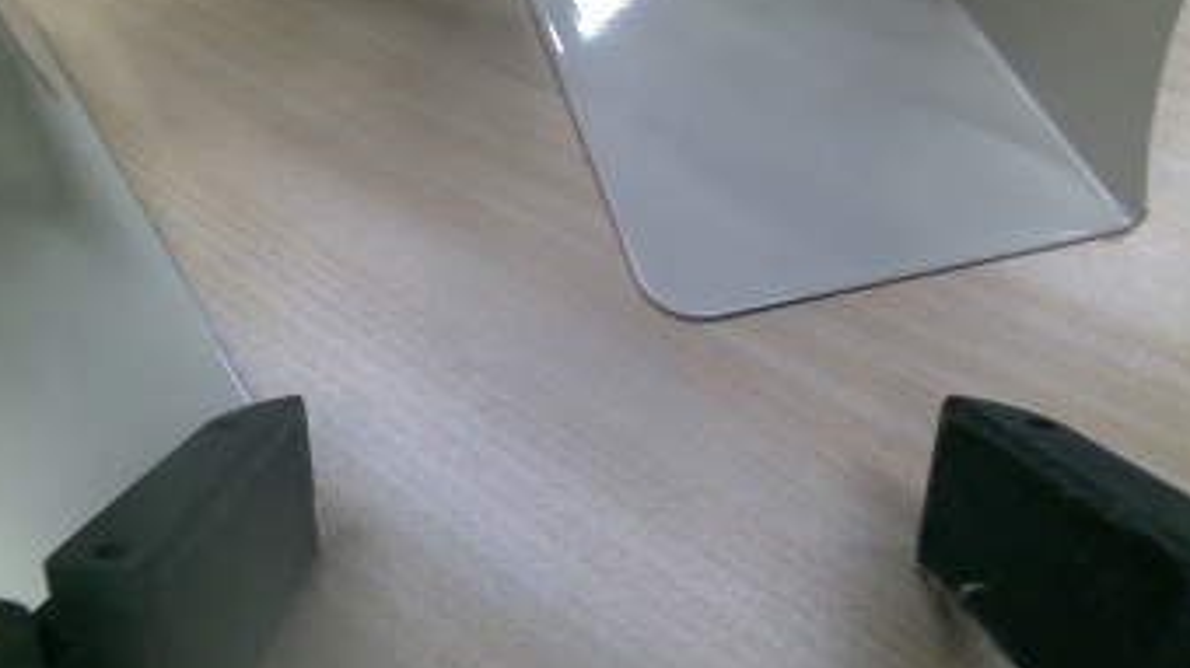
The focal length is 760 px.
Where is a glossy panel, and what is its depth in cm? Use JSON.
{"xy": [827, 134], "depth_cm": 13.8}
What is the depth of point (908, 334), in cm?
11.7
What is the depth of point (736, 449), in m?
0.108
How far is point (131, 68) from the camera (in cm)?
14.9
